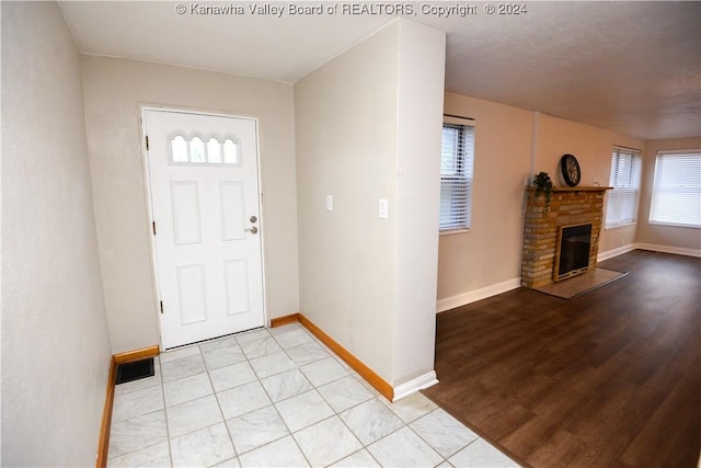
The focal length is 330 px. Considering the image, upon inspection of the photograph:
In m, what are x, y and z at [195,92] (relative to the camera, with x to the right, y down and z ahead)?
(-1.26, -1.15, 2.67)

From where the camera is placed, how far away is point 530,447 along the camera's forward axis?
5.88 ft

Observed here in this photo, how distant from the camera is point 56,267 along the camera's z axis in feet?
4.25

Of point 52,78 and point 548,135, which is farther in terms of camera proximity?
point 548,135

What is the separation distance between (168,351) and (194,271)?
70 centimetres

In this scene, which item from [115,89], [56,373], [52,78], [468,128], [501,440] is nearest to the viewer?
[56,373]

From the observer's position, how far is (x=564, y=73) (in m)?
2.77

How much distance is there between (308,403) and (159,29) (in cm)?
251

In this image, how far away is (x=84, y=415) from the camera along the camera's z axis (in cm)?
146

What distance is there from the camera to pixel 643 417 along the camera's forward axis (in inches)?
79.8

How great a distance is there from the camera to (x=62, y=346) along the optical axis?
1.27 m

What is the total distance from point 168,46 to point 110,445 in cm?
246

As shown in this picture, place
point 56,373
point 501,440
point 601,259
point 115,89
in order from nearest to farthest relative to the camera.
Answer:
1. point 56,373
2. point 501,440
3. point 115,89
4. point 601,259

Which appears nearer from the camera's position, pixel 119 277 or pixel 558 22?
pixel 558 22

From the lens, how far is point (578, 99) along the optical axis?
358cm

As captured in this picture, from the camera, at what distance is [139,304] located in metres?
2.65

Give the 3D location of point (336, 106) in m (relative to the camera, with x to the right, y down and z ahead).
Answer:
(-0.10, -0.96, 2.49)

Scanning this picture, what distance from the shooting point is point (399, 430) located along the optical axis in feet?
6.31

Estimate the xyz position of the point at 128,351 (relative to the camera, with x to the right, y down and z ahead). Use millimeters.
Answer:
(-1779, 940, 2643)

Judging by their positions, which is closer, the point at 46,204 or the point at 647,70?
the point at 46,204

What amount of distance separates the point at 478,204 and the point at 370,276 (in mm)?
2107

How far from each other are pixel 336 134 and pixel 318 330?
68.5 inches

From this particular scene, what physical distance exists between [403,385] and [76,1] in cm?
286
